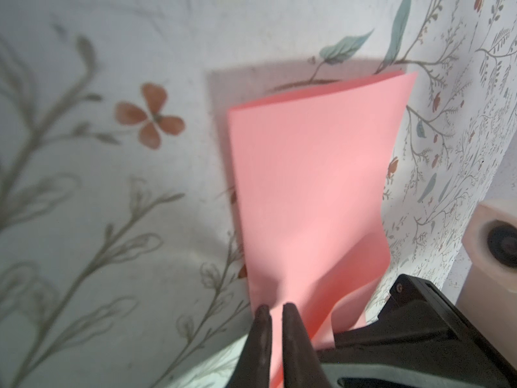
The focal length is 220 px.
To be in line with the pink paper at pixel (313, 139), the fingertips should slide 0.5 inches to the right.
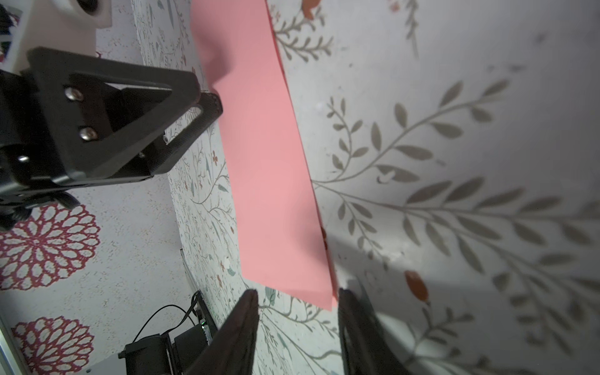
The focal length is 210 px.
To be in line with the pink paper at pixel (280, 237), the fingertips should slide 0.4 inches to the left.
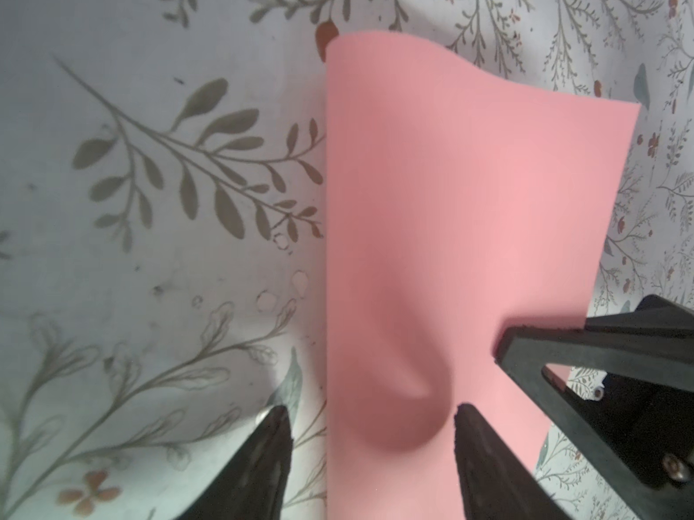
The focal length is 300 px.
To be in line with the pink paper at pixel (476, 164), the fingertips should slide 1.3 inches to the right.
